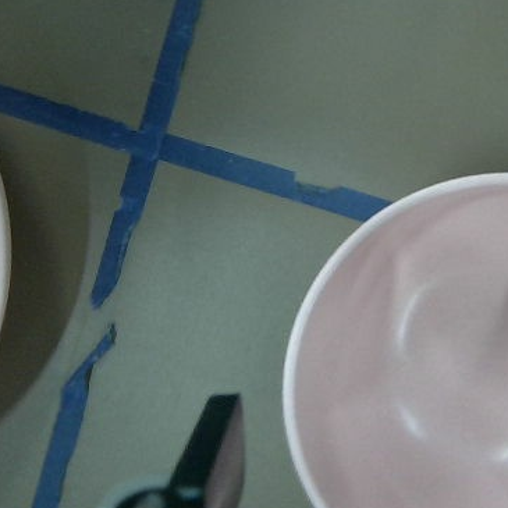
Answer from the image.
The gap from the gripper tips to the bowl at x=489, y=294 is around 7.9 centimetres.
